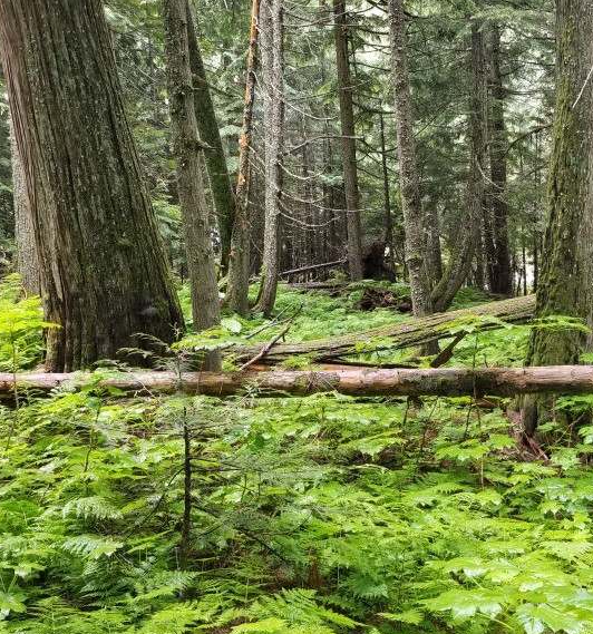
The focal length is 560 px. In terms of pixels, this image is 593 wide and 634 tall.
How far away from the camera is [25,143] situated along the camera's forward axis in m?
5.01

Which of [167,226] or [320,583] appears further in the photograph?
[167,226]

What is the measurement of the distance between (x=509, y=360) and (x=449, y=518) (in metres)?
3.82

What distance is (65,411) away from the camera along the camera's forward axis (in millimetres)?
4165

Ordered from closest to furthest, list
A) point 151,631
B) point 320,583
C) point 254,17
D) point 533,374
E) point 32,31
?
point 151,631
point 320,583
point 533,374
point 32,31
point 254,17

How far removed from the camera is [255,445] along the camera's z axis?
9.82 feet

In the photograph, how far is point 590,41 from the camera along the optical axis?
4.08 m

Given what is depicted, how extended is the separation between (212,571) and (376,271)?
15.2 metres

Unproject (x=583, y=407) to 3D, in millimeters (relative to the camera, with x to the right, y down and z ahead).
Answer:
(2124, 664, 4057)

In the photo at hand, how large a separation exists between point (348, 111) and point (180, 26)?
9.71 metres

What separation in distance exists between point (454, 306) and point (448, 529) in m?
11.1

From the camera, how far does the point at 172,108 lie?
16.6ft

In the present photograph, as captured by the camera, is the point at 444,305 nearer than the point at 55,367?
No

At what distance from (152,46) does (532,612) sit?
517 inches

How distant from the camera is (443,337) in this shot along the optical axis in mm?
5420

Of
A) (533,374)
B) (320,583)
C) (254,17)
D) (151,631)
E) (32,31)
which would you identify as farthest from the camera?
(254,17)

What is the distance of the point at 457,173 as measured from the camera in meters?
16.2

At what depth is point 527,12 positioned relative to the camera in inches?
422

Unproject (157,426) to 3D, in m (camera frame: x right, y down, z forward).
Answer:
(-0.90, 0.70, 3.82)

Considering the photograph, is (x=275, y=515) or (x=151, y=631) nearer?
(x=151, y=631)

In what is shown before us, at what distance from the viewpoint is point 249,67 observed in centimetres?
1097

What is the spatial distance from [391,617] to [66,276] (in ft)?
12.6

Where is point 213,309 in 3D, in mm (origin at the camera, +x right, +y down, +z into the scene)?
(-798, -90, 5557)
